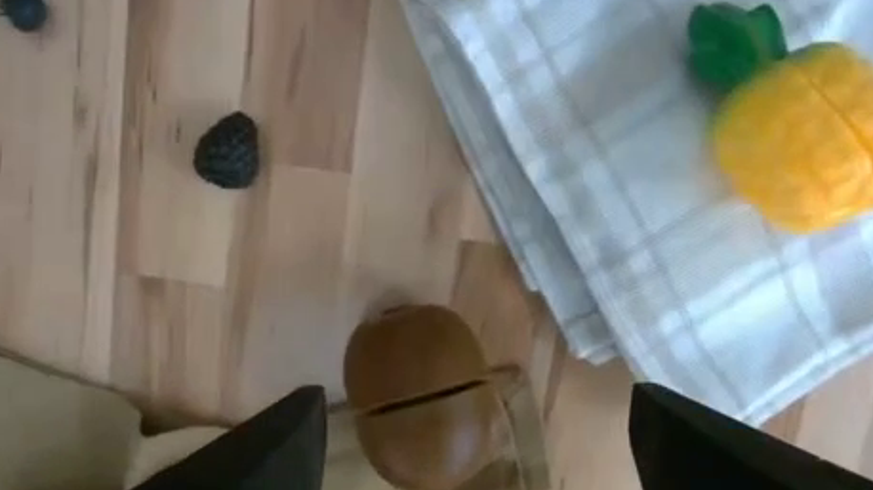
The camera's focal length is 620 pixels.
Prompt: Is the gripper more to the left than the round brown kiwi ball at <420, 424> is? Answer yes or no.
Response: No.

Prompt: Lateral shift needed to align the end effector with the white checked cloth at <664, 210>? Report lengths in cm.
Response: 7.1 cm right.

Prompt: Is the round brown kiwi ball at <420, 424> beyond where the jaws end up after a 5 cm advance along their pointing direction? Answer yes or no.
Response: Yes.

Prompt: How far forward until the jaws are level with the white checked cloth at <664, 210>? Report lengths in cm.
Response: Around 11.7 cm.

